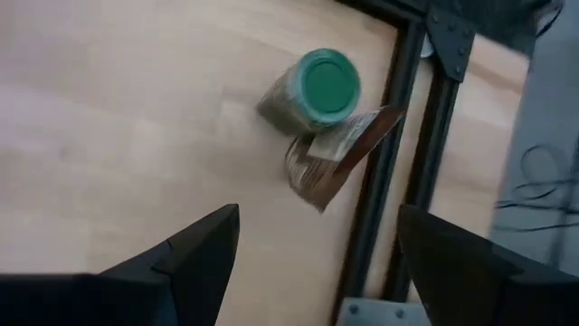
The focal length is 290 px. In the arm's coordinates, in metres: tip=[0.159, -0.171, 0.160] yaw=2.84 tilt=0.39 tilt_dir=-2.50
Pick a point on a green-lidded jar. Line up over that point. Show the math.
Green-lidded jar: at (310, 99)
Going straight down, the gripper lands at: (260, 176)
Error right in the picture ≈ 0.017 m
Error up in the picture ≈ 0.054 m
Picture right, in the arm's axes = (cos(yaw), sin(yaw)) = (cos(2.84), sin(2.84)) = (-0.955, 0.297)
Picture up, in the arm's axes = (-sin(yaw), cos(yaw)) = (-0.297, -0.955)
Move = error right × picture right + error up × picture up = 0.017 × (-0.955, 0.297) + 0.054 × (-0.297, -0.955) = (-0.032, -0.047) m
Target = tip + move = (0.159, -0.171) + (-0.032, -0.047) = (0.127, -0.218) m
Distance to move = √((-0.032)² + (-0.047)²) = 0.057 m
Lined up to begin with (within 0.02 m)? 0.057 ≥ 0.02, so no
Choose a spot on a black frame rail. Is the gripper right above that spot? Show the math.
Black frame rail: at (449, 30)
Going straight down, the gripper lands at: (260, 176)
Error right in the picture ≈ 0.191 m
Error up in the picture ≈ 0.147 m
Picture right, in the arm's axes = (cos(yaw), sin(yaw)) = (cos(2.84), sin(2.84)) = (-0.955, 0.297)
Picture up, in the arm's axes = (-sin(yaw), cos(yaw)) = (-0.297, -0.955)
Move = error right × picture right + error up × picture up = 0.191 × (-0.955, 0.297) + 0.147 × (-0.297, -0.955) = (-0.226, -0.084) m
Target = tip + move = (0.159, -0.171) + (-0.226, -0.084) = (-0.067, -0.255) m
Distance to move = √((-0.226)² + (-0.084)²) = 0.241 m
Lined up (within 0.02 m)? 0.241 ≥ 0.02, so no
